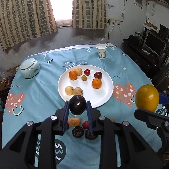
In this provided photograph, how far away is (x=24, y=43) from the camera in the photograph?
0.77 meters

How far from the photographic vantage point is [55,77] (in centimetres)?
41.4

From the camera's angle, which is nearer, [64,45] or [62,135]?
[62,135]

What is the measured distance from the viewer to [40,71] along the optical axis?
0.45 metres

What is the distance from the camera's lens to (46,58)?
0.54m

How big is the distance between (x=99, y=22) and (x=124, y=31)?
586 millimetres

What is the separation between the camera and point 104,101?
302 mm

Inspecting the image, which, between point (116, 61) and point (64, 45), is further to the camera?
point (64, 45)

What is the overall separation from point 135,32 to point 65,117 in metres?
1.62

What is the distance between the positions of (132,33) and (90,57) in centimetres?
124.8

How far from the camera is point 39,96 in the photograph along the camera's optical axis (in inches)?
13.09

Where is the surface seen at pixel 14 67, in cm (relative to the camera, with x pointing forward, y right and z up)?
(93.0, -117.8, 28.6)

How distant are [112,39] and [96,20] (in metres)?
0.50

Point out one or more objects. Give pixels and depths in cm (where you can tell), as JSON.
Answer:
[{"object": "pale lidded ceramic jar", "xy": [29, 68], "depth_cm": 36.7}, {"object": "monitor", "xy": [154, 43]}, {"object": "paper cup", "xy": [101, 52], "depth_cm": 49.1}, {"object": "dark purple fruit", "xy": [77, 106], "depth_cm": 11.5}, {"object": "white plate", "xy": [103, 96], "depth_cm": 34.2}]

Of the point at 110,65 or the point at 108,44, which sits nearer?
the point at 110,65

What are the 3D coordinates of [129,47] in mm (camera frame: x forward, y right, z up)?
(1061, 746, 587)

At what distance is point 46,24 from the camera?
646mm

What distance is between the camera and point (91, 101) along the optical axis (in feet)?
1.07
